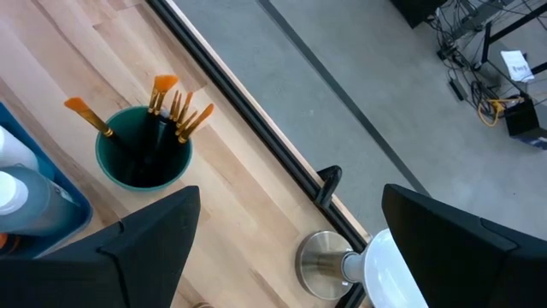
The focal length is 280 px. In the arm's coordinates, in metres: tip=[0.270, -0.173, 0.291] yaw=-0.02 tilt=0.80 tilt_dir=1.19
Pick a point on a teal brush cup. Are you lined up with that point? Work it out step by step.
Teal brush cup: at (142, 154)
Spot straight below the gripper: (201, 243)
Offset right in the picture ≈ -0.085 m
Offset up in the picture ≈ 0.090 m
Picture right, in the arm's axes = (cos(yaw), sin(yaw)) = (cos(-0.02), sin(-0.02)) = (1.000, -0.020)
Picture up, in the arm's axes = (-sin(yaw), cos(yaw)) = (0.020, 1.000)
Move = offset right × picture right + offset up × picture up = -0.085 × (1.000, -0.020) + 0.090 × (0.020, 1.000) = (-0.083, 0.092) m
Target = tip + move = (0.270, -0.173) + (-0.083, 0.092) = (0.187, -0.081) m
Distance to move = √((-0.083)² + 0.092²) = 0.124 m
Lined up (within 0.02 m)? 0.124 ≥ 0.02, so no
